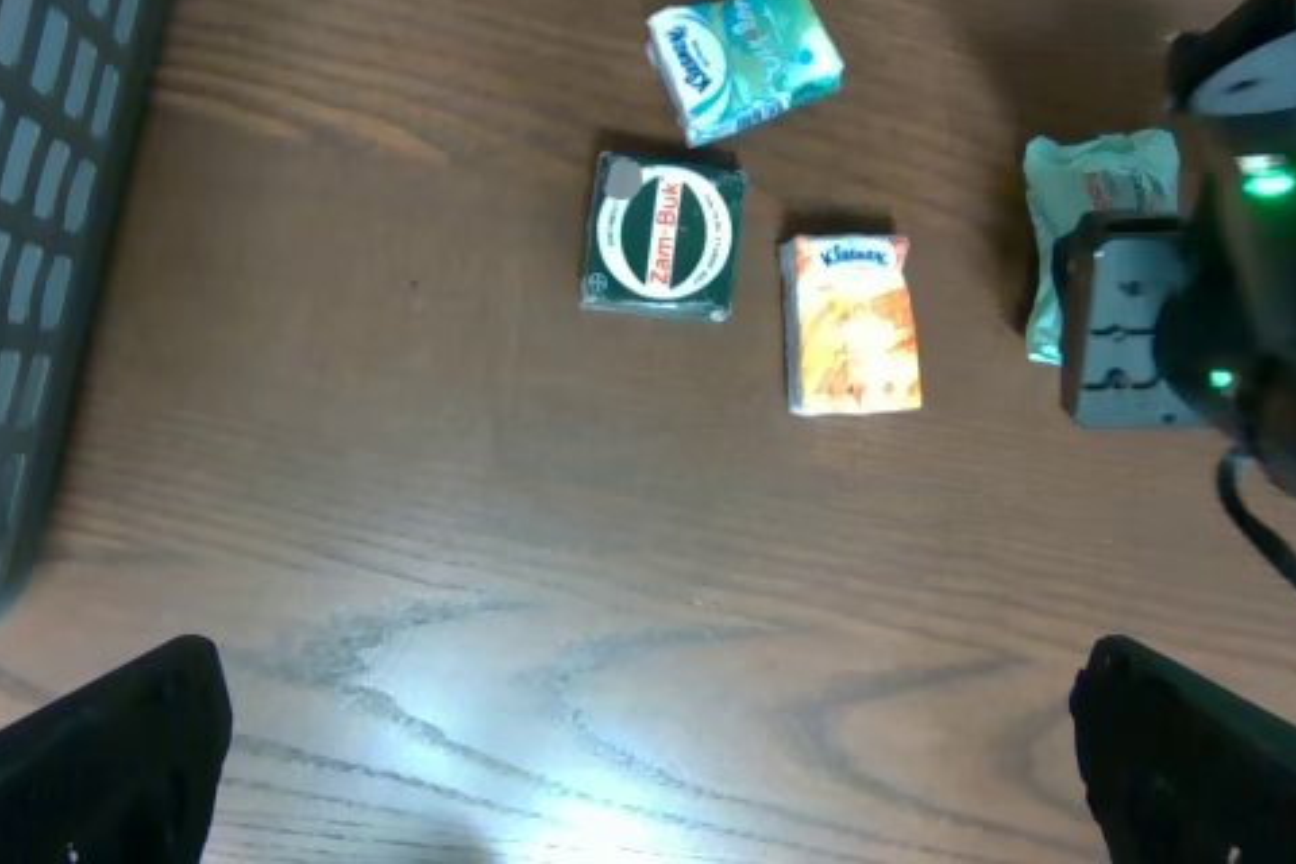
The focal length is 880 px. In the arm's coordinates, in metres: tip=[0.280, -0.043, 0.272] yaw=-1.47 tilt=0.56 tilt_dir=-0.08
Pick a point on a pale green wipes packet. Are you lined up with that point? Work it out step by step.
Pale green wipes packet: at (741, 52)
Spot straight below the gripper: (566, 520)
Gap right in the picture ≈ 0.065 m
Gap up in the picture ≈ 0.192 m
Picture right, in the arm's axes = (cos(yaw), sin(yaw)) = (cos(-1.47), sin(-1.47)) = (0.101, -0.995)
Picture up, in the arm's axes = (-sin(yaw), cos(yaw)) = (0.995, 0.101)
Move = gap right * picture right + gap up * picture up = 0.065 * (0.101, -0.995) + 0.192 * (0.995, 0.101) = (0.198, -0.045) m
Target = tip + move = (0.280, -0.043) + (0.198, -0.045) = (0.478, -0.088) m
Distance to move = sqrt(0.198^2 + (-0.045)^2) = 0.203 m
Lined up (within 0.02 m)? 0.203 >= 0.02, so no
